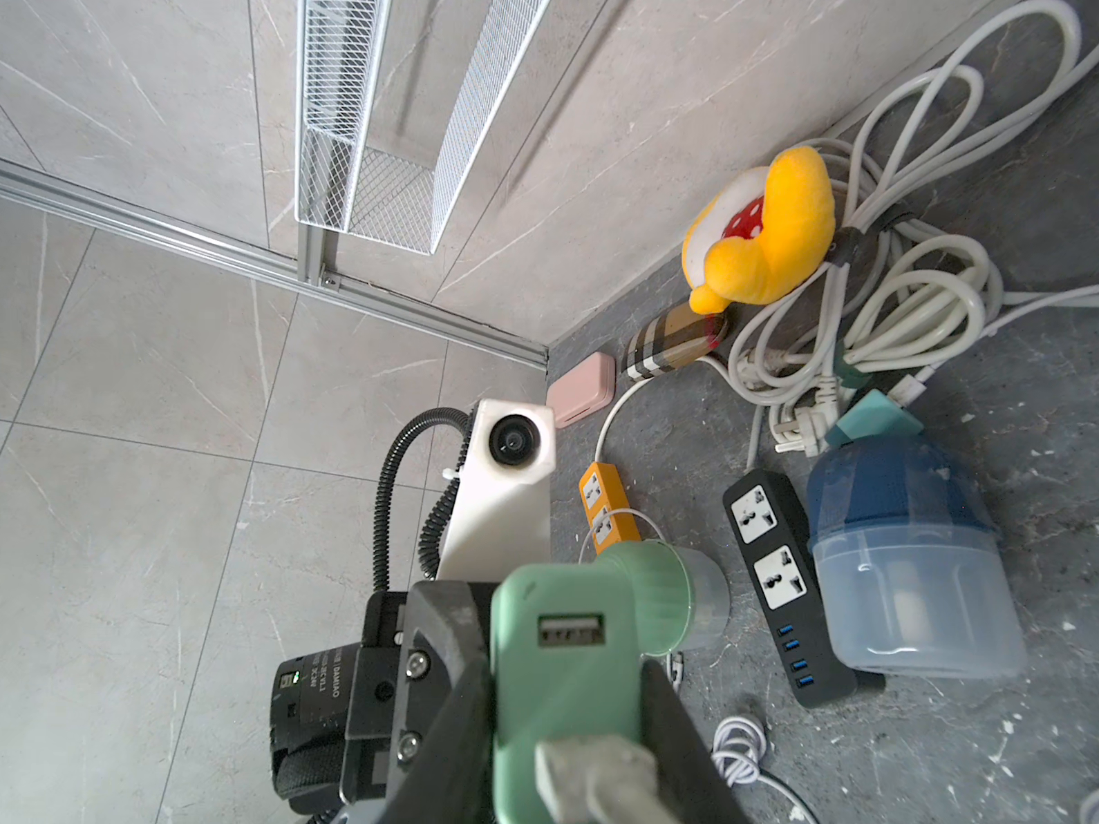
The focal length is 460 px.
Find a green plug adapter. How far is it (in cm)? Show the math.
Location: (562, 608)
Edges: (496, 697), (639, 694)
Apparent span = sqrt((639 - 496)^2 + (697 - 694)^2) = 143 px
Physical span ≈ 2.5 cm
Distance from the camera = focal length * physical span / apparent span = 460 * 2.5 / 143 = 8.0 cm
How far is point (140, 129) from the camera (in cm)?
52.8
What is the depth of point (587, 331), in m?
0.762
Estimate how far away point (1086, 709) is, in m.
0.227
